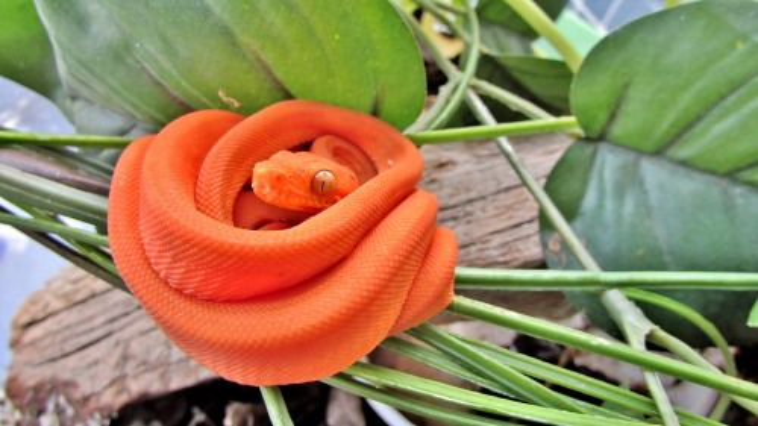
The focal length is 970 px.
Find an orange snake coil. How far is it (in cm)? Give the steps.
Location: (275, 270)
Edge pixels: (111, 216), (451, 276)
Size in pixels = √((451 − 111)² + (276 − 216)²) = 345 px
Physical size ≈ 7.7 cm
Distance = focal length × physical size / size in pixels = 970 × 7.7 / 345 = 21.6 cm
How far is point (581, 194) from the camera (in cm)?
28.0
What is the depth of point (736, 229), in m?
0.26
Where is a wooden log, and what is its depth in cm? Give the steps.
Location: (143, 364)
Edge pixels: (6, 382), (566, 146)
Size in pixels = √((566 − 6)² + (382 − 146)²) = 608 px
Physical size ≈ 19.9 cm
Distance = focal length × physical size / size in pixels = 970 × 19.9 / 608 = 31.7 cm
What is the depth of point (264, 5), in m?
0.24
